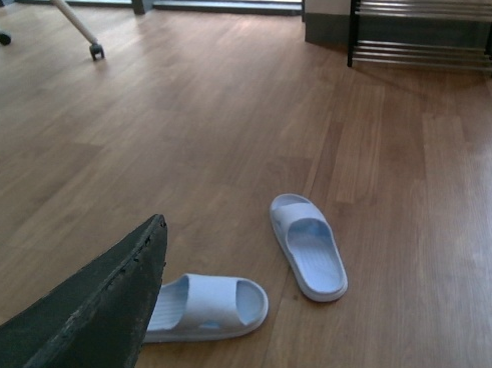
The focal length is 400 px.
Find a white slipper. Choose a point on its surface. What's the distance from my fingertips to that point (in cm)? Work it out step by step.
Where the fingertips would meet: pixel (331, 228), depth ~ 10.0 cm
White slipper: pixel (303, 231), depth ~ 74.4 cm
Forward = object depth - fingertip depth = 74.4 - 10.0 = 64.4 cm
Right of the fingertips ~ -0.2 cm
Down from the fingertips ~ 15.1 cm
Total distance = sqrt(forward**2 + right**2 + down**2) = sqrt(64.4**2 + (-0.2)**2 + 15.1**2) = 66.1 cm
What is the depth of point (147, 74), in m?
1.370
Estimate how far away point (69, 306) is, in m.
0.067
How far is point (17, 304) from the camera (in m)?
0.645
